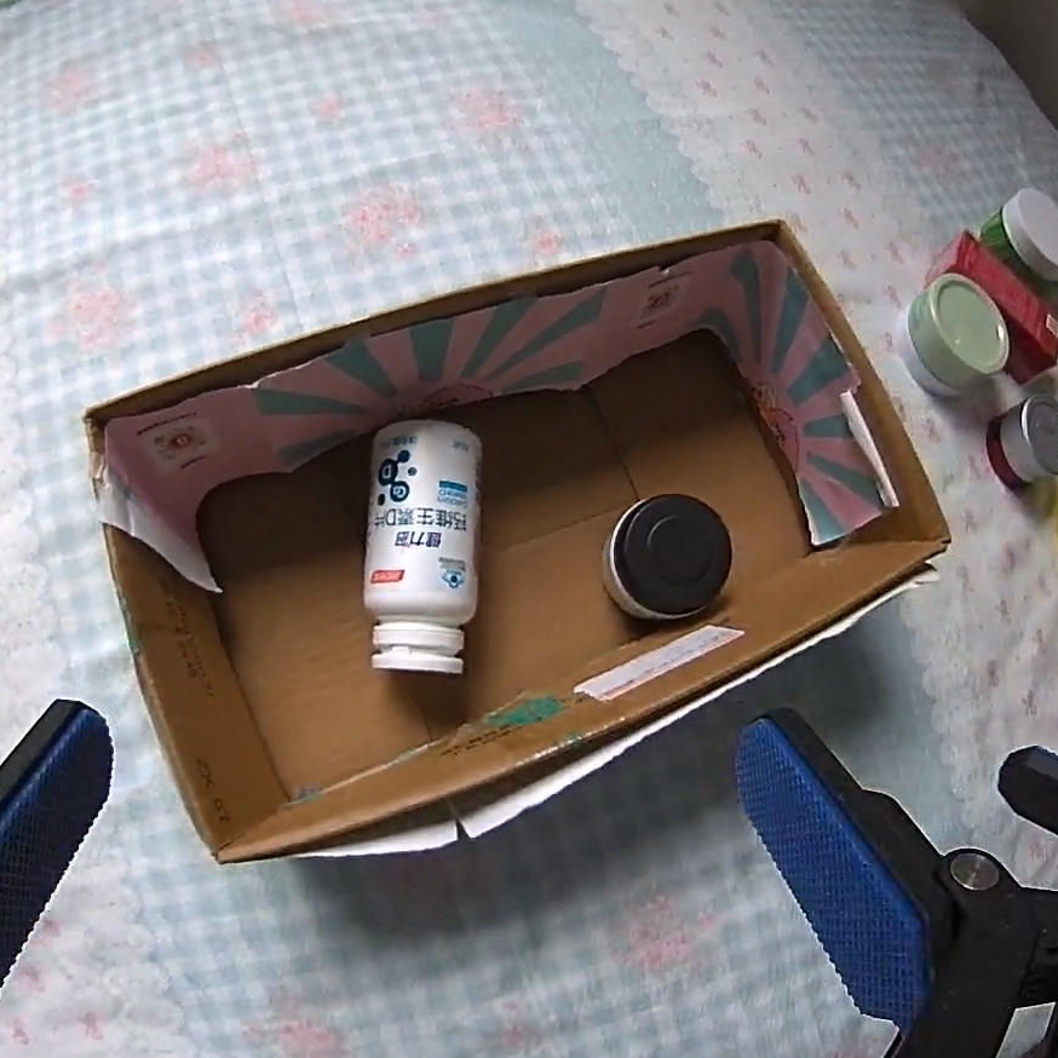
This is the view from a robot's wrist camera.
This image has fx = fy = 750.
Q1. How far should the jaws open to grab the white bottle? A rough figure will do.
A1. 5 cm

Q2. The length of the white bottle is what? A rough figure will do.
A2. 11 cm

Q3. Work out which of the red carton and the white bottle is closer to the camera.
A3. the white bottle

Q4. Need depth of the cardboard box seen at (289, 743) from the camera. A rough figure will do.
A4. 32 cm

